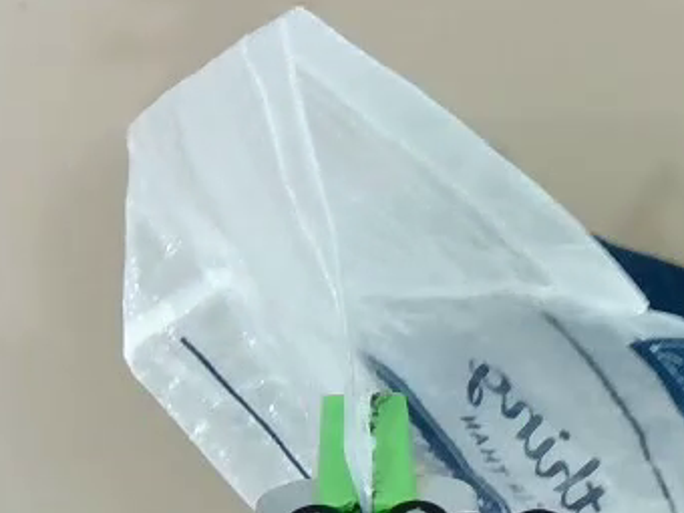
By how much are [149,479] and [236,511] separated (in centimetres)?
5.2

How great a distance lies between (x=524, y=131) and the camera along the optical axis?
34.1 centimetres

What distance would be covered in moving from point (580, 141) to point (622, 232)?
0.177 feet

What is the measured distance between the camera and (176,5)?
12.48 inches

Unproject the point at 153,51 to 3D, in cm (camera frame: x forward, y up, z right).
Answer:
(32.2, 9.4, -8.8)

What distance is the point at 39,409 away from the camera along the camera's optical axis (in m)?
0.37

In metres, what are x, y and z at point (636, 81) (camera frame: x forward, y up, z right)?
(0.336, 0.087, 0.146)

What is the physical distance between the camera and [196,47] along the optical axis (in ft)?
1.06

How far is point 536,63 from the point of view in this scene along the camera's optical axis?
332 mm

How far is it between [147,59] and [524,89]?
0.585ft

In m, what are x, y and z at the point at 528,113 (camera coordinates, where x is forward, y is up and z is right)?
(0.338, 0.069, 0.089)

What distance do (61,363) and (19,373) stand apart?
0.03m

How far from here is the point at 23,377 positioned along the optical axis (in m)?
0.36

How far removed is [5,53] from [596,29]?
287mm

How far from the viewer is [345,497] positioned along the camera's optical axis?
0.12 m

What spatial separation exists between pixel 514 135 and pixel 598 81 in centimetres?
5.1

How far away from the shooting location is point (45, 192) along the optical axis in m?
0.34

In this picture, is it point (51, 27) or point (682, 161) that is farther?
point (682, 161)

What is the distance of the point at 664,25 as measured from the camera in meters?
0.33
